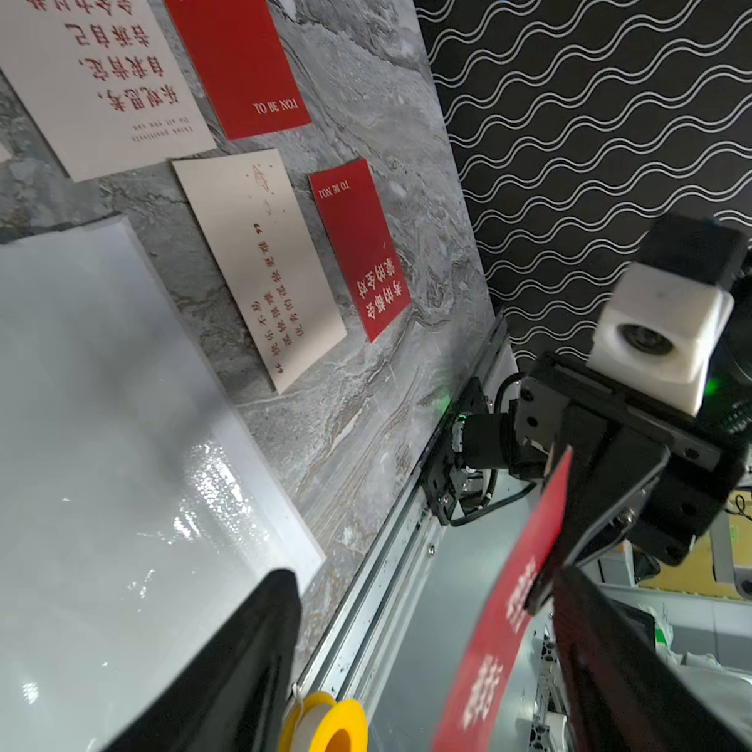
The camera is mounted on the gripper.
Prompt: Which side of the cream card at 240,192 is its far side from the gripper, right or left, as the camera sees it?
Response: Left.

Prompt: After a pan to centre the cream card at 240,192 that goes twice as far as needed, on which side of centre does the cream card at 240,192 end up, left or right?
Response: Right.

